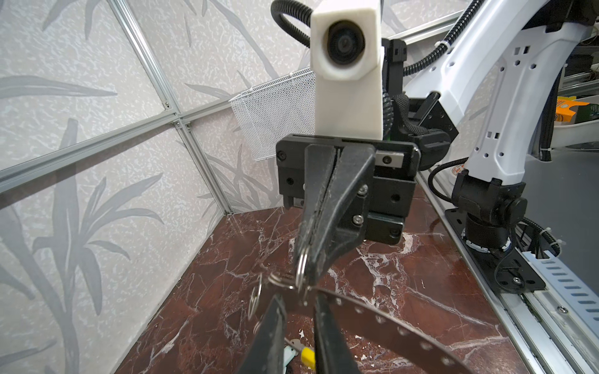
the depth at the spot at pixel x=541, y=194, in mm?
468
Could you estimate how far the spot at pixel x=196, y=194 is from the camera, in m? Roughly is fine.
0.78
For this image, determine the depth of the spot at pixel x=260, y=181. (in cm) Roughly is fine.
82
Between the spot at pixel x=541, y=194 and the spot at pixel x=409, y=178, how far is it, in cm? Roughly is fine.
56
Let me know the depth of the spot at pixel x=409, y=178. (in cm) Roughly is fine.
15
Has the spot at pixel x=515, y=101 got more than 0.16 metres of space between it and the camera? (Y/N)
Y
